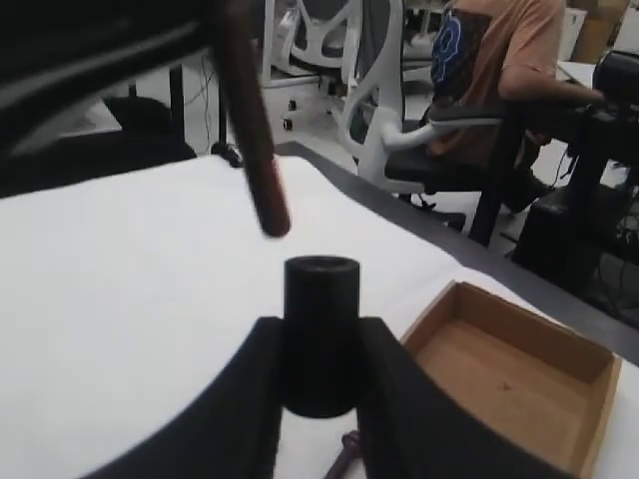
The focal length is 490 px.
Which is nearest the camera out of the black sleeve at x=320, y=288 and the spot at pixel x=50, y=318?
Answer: Measured from the camera, the closer of the black sleeve at x=320, y=288 and the spot at pixel x=50, y=318 is the black sleeve at x=320, y=288.
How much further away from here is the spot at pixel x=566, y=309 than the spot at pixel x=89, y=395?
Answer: Compared with the spot at pixel x=89, y=395, the spot at pixel x=566, y=309 is farther from the lens by 162 mm.
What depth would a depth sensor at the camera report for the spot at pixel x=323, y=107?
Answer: The estimated depth of the spot at pixel x=323, y=107 from the camera is 3187 mm.
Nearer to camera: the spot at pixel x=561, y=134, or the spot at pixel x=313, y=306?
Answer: Between the spot at pixel x=313, y=306 and the spot at pixel x=561, y=134, the nearer to the camera turns out to be the spot at pixel x=313, y=306.
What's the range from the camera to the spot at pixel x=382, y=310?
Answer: The image puts the spot at pixel x=382, y=310 at a depth of 503 mm.
